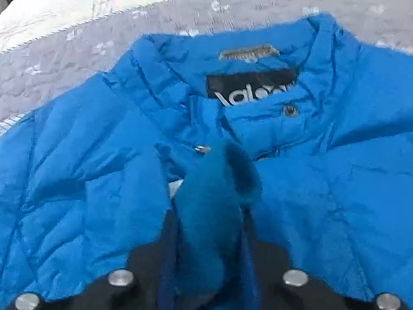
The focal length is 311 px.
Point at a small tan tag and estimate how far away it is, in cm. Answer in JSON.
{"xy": [250, 52], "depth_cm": 24.2}
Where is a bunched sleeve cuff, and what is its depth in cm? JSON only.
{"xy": [212, 204], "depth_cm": 11.7}
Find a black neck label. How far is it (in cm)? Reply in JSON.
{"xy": [250, 90], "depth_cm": 21.6}
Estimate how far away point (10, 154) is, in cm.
19.8
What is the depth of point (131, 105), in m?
0.213
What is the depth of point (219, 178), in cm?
12.0
